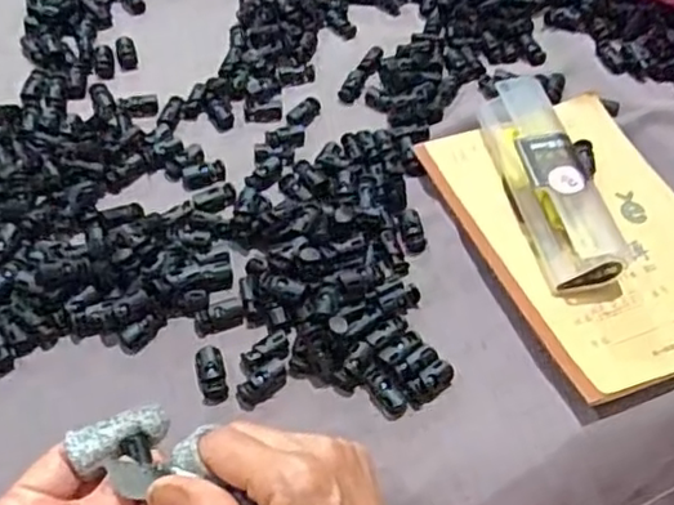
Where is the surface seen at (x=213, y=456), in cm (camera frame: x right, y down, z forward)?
(-5.3, 8.7, 32.0)

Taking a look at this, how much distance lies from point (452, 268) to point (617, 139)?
15.8 centimetres

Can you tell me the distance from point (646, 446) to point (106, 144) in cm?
37.6

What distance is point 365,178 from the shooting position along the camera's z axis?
0.480 m

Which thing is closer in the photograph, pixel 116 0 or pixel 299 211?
pixel 299 211

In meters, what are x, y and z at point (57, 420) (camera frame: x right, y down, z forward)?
(-0.143, 0.086, 0.388)

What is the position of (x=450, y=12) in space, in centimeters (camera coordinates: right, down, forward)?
(9.2, -19.5, 60.6)

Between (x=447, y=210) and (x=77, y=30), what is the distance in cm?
31.3

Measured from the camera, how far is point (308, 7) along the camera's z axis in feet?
1.966

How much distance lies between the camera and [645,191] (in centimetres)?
48.6

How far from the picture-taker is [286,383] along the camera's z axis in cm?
40.7

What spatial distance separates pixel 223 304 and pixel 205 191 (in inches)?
3.39

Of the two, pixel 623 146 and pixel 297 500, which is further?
pixel 623 146

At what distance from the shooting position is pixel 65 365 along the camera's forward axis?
0.405m

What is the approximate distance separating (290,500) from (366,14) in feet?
1.399

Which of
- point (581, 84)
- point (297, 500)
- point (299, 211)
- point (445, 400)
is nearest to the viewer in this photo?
point (297, 500)

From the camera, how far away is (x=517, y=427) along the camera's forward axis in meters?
0.395

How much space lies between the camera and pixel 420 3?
616mm

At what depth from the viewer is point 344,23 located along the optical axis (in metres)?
0.599

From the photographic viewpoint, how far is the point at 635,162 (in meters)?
0.497

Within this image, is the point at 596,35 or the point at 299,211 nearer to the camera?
the point at 299,211

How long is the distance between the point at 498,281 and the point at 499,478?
4.67 inches

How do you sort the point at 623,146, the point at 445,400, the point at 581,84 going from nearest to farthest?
1. the point at 445,400
2. the point at 623,146
3. the point at 581,84
